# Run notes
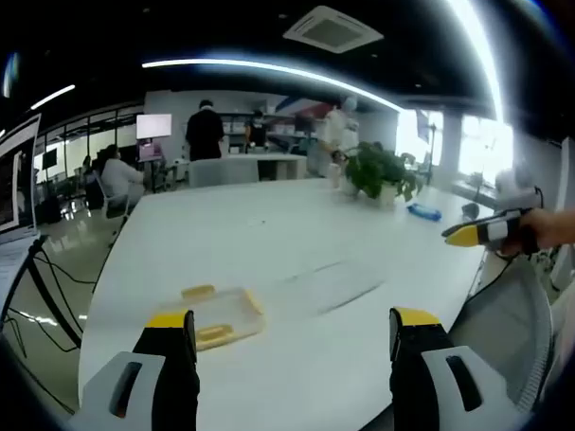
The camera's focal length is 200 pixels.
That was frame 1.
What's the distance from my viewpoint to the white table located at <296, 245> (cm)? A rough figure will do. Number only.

52

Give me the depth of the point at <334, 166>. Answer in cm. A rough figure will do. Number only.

109

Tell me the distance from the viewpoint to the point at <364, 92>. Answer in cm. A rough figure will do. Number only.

375

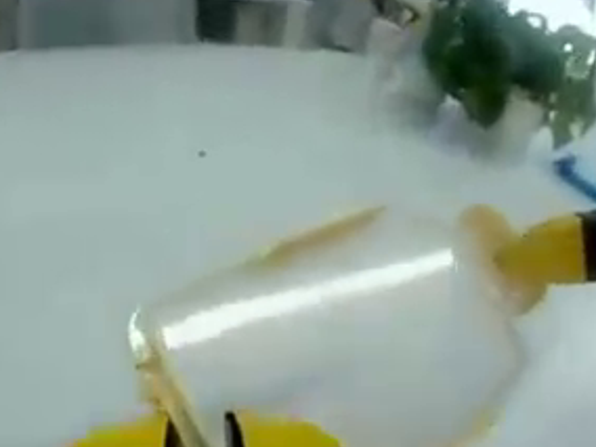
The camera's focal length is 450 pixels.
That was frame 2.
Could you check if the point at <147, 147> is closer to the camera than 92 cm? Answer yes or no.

Yes.

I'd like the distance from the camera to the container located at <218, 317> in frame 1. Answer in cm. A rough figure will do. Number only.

28

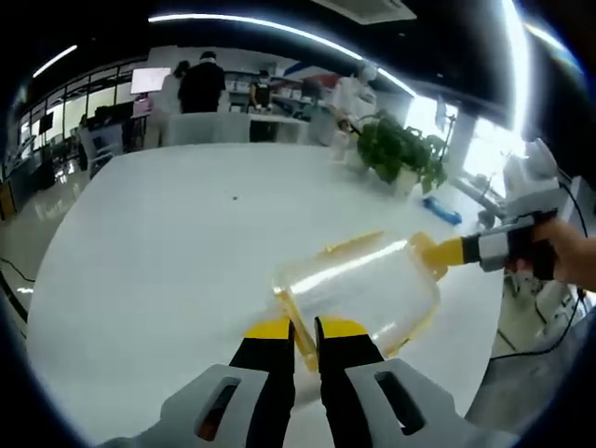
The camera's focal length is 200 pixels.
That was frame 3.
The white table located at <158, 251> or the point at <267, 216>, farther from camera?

point at <267, 216>

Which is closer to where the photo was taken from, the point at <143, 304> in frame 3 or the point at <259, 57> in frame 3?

point at <143, 304> in frame 3

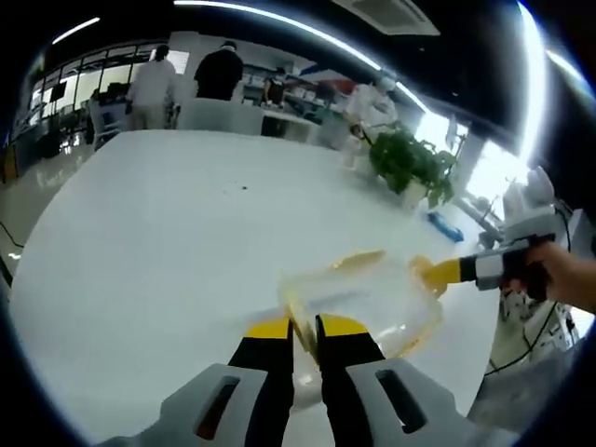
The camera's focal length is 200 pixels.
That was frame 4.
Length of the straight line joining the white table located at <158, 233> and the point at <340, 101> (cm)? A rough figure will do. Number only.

510

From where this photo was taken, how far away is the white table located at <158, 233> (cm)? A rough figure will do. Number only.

23

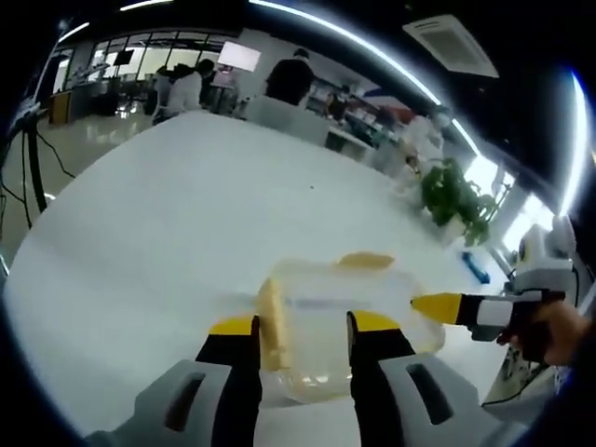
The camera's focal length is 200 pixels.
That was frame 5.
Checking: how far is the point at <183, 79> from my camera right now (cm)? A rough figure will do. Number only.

116

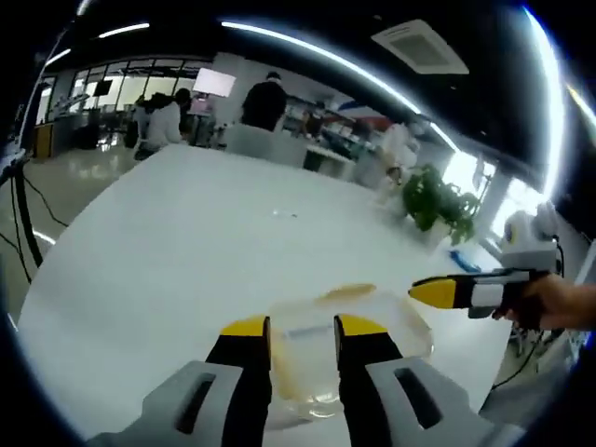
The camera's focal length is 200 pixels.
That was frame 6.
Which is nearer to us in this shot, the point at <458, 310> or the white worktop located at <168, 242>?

white worktop located at <168, 242>

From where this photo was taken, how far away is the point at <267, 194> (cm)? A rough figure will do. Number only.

56

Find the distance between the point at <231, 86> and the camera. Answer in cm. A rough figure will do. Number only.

207

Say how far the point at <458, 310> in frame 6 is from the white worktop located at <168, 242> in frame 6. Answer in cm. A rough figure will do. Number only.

62

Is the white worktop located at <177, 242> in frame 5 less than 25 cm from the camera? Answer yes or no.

Yes.

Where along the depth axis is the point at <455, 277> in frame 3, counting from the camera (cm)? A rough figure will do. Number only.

34

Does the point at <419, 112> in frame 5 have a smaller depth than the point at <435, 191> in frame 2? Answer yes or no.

No.

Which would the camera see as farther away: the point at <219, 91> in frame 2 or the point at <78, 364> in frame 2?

point at <219, 91> in frame 2

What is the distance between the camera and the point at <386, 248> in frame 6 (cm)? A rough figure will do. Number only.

50

